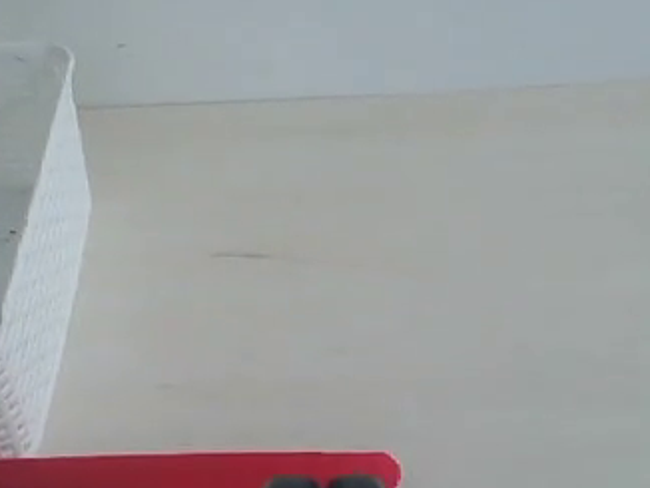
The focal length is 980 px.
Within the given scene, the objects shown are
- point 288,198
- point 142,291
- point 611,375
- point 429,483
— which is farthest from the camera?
point 288,198

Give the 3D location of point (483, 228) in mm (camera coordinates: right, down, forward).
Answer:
(86, -9, 531)

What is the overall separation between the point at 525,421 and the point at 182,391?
0.159 meters

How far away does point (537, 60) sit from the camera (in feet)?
1.994

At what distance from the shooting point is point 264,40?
0.596 metres

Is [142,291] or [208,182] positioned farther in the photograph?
[208,182]

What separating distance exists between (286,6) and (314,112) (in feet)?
0.223

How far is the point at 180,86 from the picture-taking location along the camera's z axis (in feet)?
2.034

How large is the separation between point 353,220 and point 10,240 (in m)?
0.186

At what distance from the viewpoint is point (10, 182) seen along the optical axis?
22.13 inches

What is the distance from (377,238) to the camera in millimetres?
529

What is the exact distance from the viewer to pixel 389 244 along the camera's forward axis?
0.525 meters

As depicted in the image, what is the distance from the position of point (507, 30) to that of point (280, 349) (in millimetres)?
250

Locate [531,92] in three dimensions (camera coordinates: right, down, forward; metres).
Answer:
(0.128, -0.094, 0.617)

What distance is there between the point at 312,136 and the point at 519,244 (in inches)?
5.86

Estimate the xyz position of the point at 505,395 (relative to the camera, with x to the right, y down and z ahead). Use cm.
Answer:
(8.3, 7.0, 45.0)

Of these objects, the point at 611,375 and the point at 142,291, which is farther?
the point at 142,291

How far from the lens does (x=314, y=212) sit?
21.50 inches

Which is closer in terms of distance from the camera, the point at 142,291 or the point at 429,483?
the point at 429,483

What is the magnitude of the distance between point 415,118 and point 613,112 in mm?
118

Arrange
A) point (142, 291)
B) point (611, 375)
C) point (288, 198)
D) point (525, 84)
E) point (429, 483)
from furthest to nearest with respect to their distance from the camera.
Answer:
1. point (525, 84)
2. point (288, 198)
3. point (142, 291)
4. point (611, 375)
5. point (429, 483)

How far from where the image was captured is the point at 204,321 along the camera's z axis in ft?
1.611

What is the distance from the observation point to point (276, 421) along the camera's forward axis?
1.461 ft
